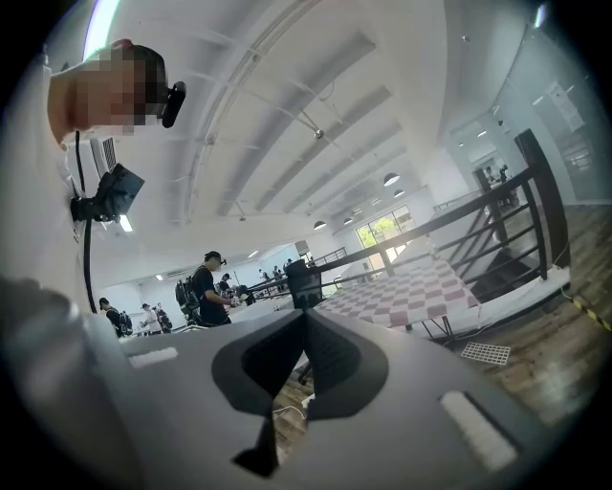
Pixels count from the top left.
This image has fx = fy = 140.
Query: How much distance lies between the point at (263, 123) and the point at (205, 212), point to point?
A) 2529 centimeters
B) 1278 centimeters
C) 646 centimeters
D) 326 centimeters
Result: D) 326 centimeters
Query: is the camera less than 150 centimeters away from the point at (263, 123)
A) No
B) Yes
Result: A) No
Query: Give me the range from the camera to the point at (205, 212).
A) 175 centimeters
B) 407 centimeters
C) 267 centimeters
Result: B) 407 centimeters
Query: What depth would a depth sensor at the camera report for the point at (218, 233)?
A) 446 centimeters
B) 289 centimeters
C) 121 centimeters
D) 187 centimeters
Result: A) 446 centimeters
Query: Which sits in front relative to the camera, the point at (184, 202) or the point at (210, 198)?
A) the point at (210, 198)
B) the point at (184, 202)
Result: B) the point at (184, 202)
